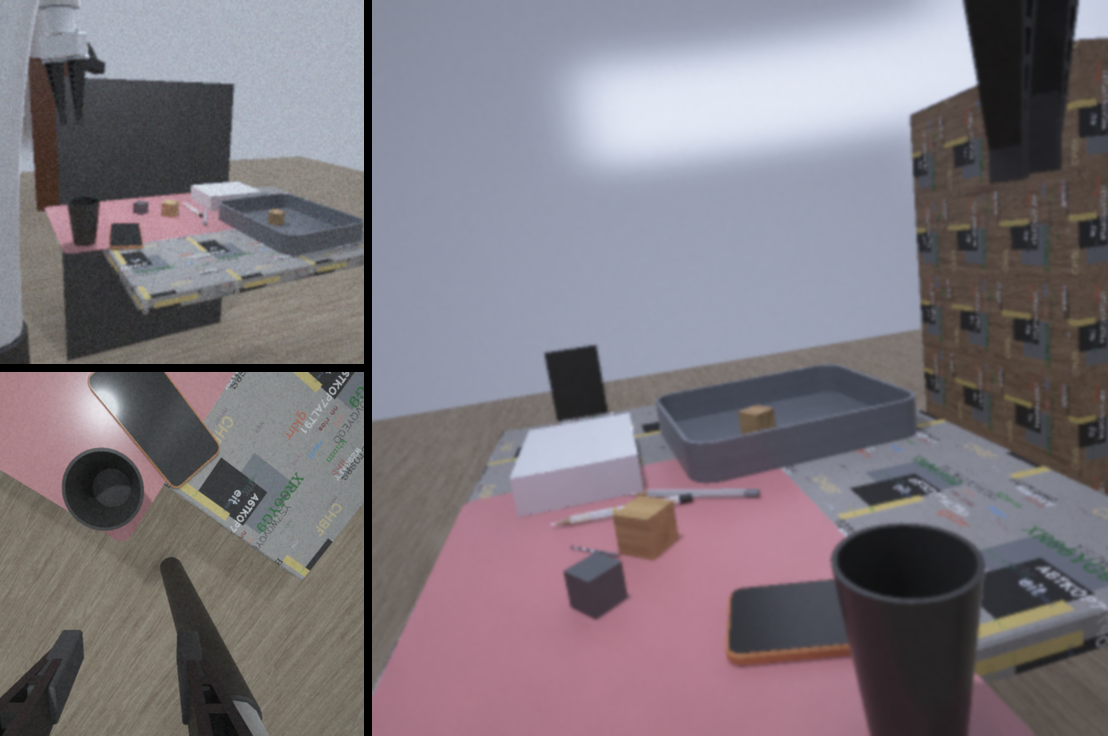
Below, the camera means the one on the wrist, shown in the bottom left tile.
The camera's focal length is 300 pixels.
### how far left-right is the cup relative to the hand
Answer in centimetres.
left by 5.5

### how far left-right is the phone relative to the hand
Answer in centimetres.
right by 0.9

### what is distance of the cup to the camera
Answer in centimetres. Digits only.
35.0

